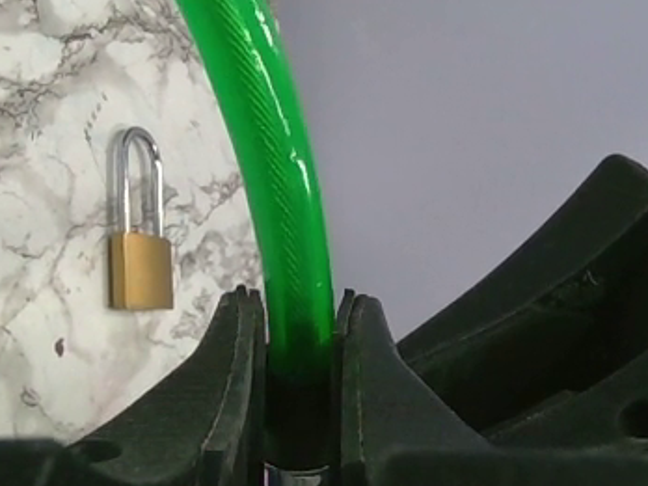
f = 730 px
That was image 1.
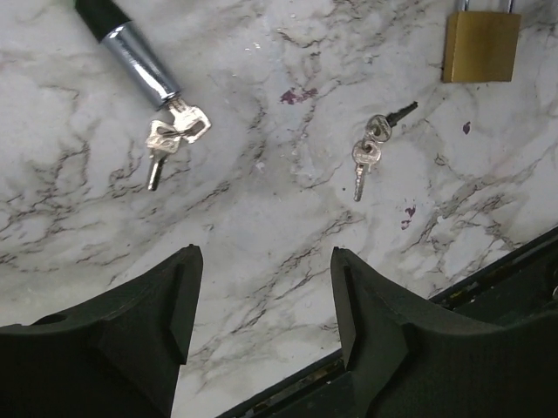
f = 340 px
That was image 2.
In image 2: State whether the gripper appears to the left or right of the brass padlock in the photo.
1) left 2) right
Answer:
1)
